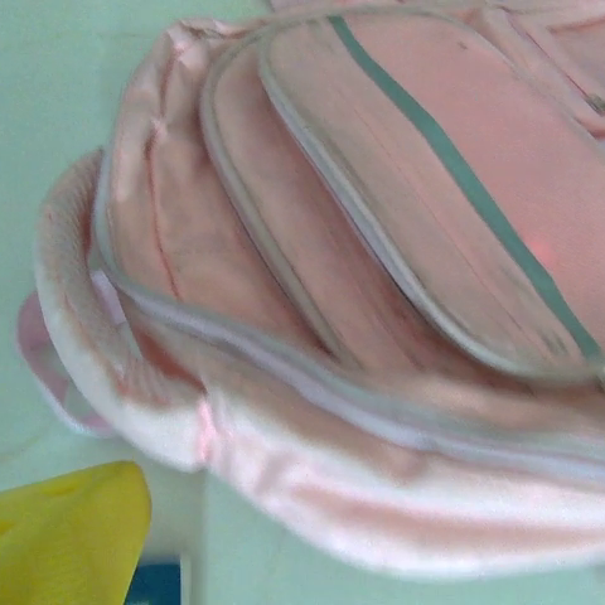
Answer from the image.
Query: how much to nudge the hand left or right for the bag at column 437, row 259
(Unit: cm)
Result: The off-center distance of the bag at column 437, row 259 from the gripper centerline is 2.3 cm right.
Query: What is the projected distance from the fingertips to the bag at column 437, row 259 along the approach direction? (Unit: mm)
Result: To be level with the bag at column 437, row 259, the gripper must still advance 121 mm.
